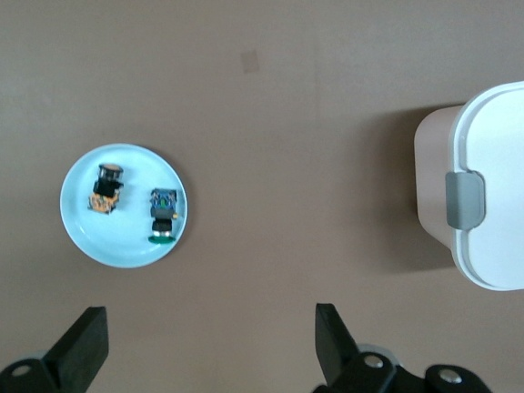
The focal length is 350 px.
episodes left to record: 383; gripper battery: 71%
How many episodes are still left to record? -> 383 episodes
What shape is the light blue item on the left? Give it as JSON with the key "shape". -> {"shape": "round"}
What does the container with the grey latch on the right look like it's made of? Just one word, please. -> Plastic
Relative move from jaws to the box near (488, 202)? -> right by 28.8 centimeters / up by 1.6 centimeters / forward by 22.4 centimeters
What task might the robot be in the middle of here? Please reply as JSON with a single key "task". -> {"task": "possibly moving small objects to or from a plate"}
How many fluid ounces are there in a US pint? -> There are 16 US fluid ounces in a US pint.
